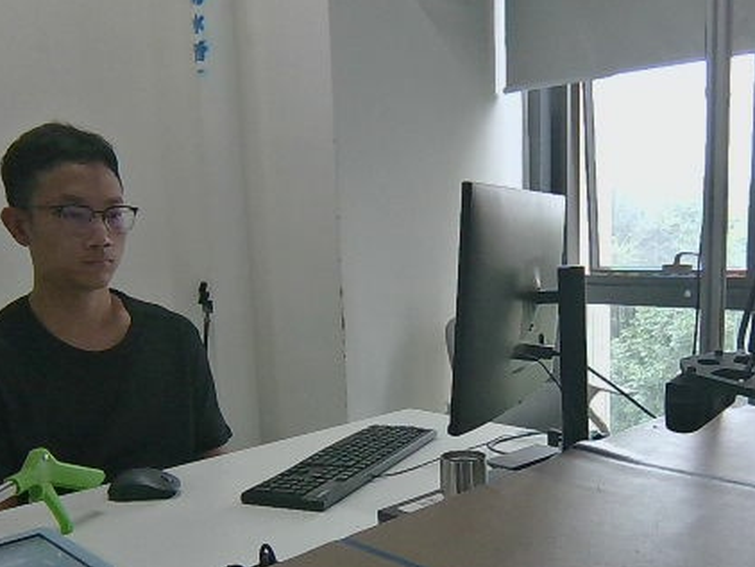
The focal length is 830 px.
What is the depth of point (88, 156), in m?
1.366
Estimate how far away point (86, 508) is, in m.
1.236
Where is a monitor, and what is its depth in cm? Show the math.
Pixel: (512, 228)
Edge pixels: (497, 419), (516, 189)
Span in pixels = √((516 - 497)² + (419 - 189)²) = 231 px
True span ≈ 32.4 cm
Depth = focal length · true span / span in pixels = 830 · 32.4 / 231 = 116.4 cm
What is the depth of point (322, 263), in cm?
248.1
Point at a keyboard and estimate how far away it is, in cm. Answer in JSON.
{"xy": [342, 467], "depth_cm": 135.3}
